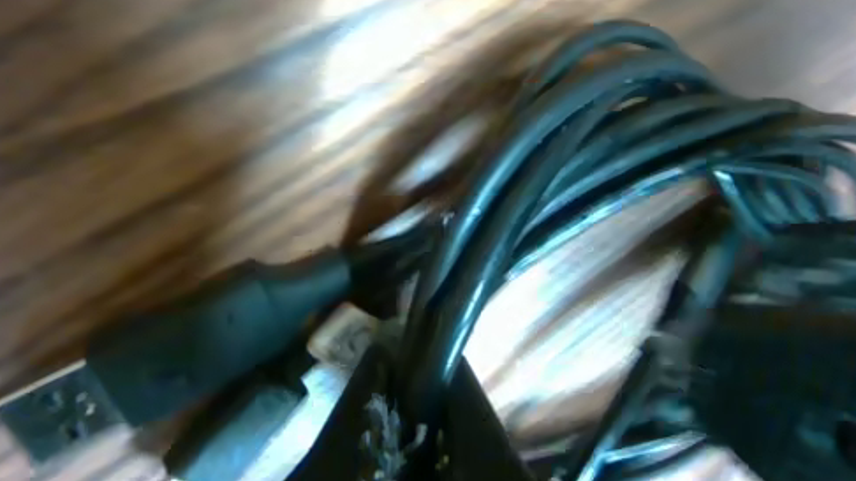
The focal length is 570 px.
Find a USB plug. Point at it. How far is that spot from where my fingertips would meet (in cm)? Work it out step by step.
Where the fingertips would meet: at (420, 378), depth: about 9.5 cm
USB plug: at (57, 413), depth: about 8.2 cm
Forward = object depth - fingertip depth = 8.2 - 9.5 = -1.3 cm
Right of the fingertips: about -5.2 cm
Down from the fingertips: about 0.0 cm
Straight-line distance = sqrt(forward^2 + right^2 + down^2) = sqrt((-1.3)^2 + (-5.2)^2 + 0.0^2) = 5.4 cm
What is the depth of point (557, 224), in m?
0.095
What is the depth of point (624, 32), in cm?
9.5
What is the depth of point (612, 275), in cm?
12.4
